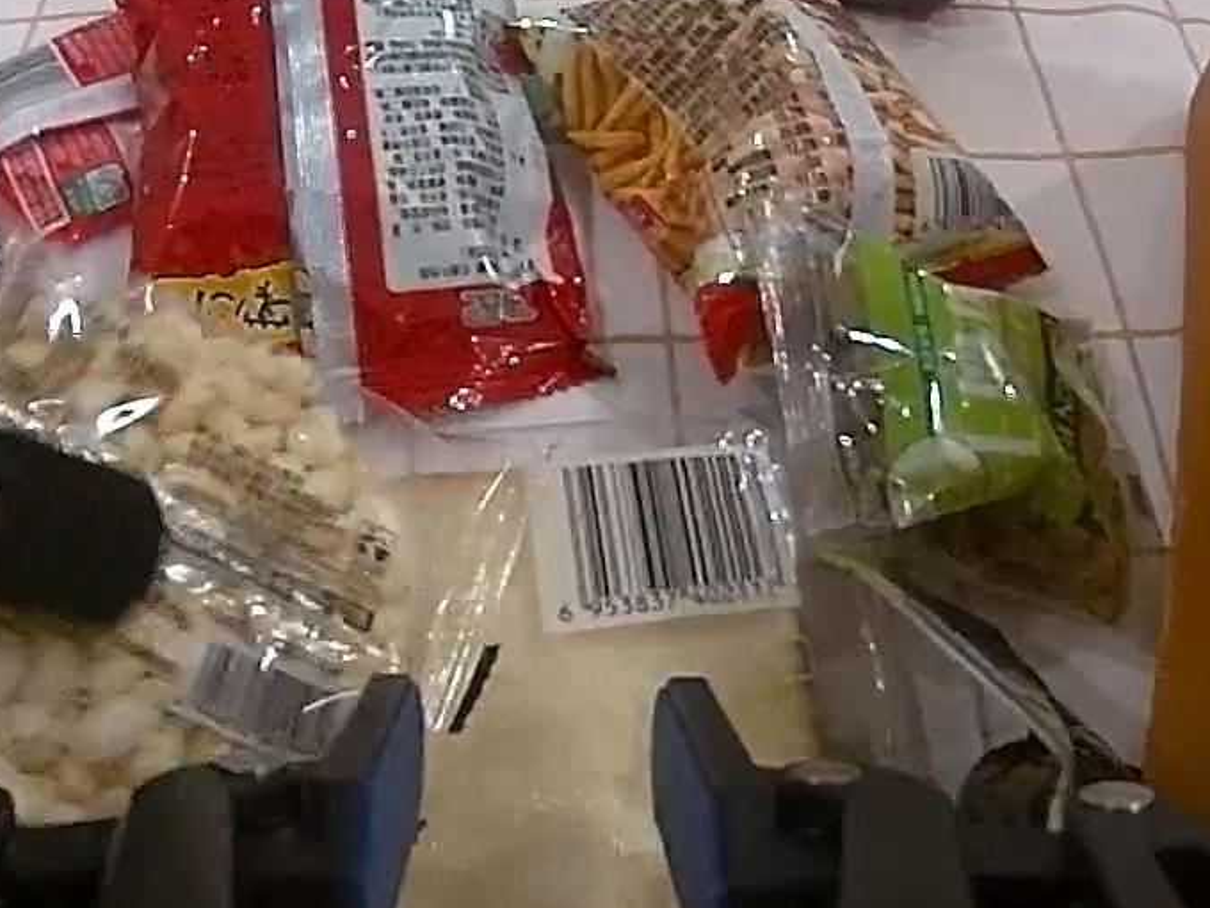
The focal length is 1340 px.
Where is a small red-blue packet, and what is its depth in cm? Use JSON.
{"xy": [8, 152], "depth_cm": 25.2}
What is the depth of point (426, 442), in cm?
23.8
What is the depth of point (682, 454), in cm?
20.8
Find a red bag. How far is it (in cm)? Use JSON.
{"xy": [363, 152], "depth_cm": 23.9}
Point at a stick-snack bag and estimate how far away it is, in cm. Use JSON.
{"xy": [737, 118], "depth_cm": 24.0}
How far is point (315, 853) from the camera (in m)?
0.091
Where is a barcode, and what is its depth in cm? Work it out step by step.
Location: (664, 543)
Edge pixels: (531, 551), (781, 520)
Span in the image = sqrt((781 - 531)**2 + (551 - 520)**2) = 252 px
Real span ~ 3.9 cm
Distance from the camera = focal length * real span / span in the image = 1340 * 3.9 / 252 = 20.7 cm
